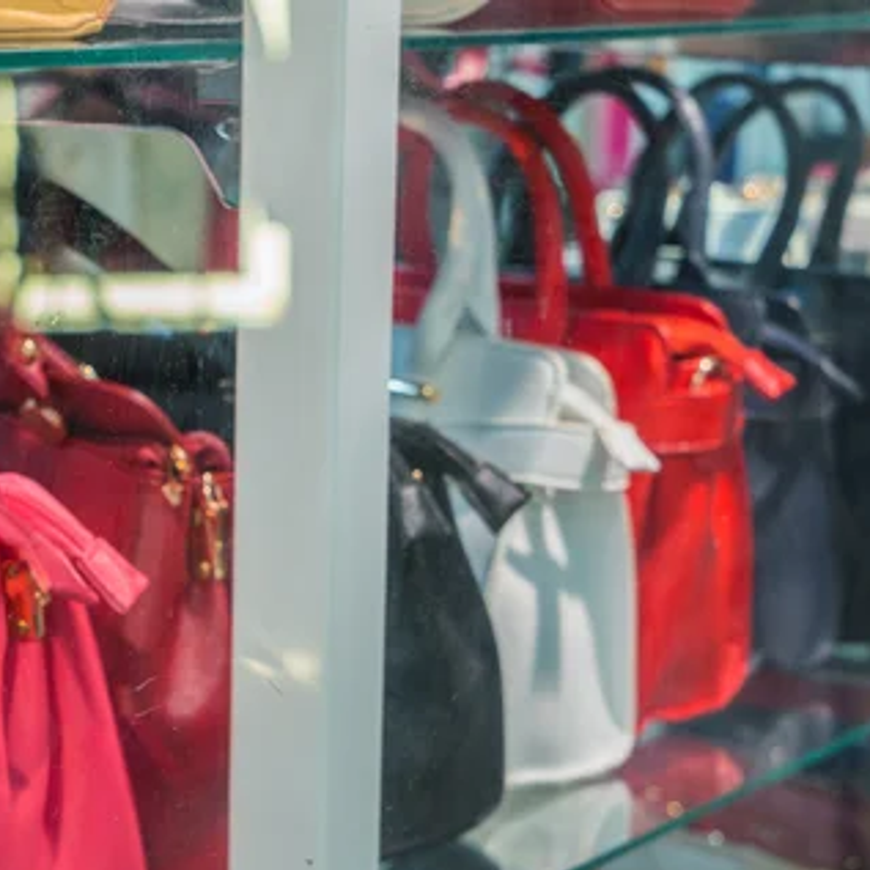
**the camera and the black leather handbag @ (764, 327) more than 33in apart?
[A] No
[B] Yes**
B

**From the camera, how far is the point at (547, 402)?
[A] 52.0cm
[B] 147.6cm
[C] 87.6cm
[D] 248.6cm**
B

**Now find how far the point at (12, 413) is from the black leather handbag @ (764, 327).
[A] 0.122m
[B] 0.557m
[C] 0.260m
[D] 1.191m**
B

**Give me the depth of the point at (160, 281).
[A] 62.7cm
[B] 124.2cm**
B

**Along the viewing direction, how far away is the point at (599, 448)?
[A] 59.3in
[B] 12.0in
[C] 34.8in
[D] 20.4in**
A

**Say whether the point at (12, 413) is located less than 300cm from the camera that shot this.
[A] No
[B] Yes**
B

